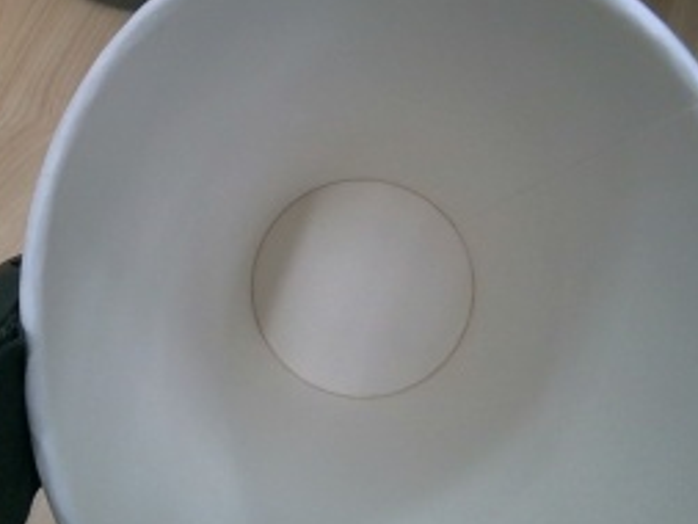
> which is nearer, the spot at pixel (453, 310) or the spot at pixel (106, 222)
The spot at pixel (106, 222)
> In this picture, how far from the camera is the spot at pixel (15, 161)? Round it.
0.21 m
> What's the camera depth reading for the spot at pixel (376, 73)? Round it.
0.10 m
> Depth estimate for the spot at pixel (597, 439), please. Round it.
0.09 m
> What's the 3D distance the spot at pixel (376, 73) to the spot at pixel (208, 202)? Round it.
0.04 m
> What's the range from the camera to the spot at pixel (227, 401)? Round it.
0.11 m
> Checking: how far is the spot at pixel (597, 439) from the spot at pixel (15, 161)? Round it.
0.21 m
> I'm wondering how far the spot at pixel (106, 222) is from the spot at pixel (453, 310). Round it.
0.09 m
